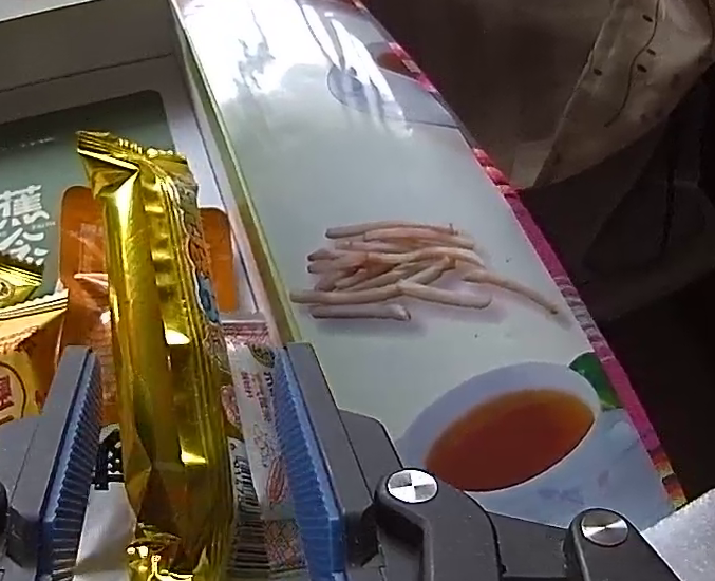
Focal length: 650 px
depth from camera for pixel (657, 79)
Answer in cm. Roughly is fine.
Somewhere near 48 centimetres.
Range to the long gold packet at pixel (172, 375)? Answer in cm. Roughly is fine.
The camera is 12 centimetres from the long gold packet at pixel (172, 375).
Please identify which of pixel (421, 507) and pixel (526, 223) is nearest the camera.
Pixel (421, 507) is nearer the lens.
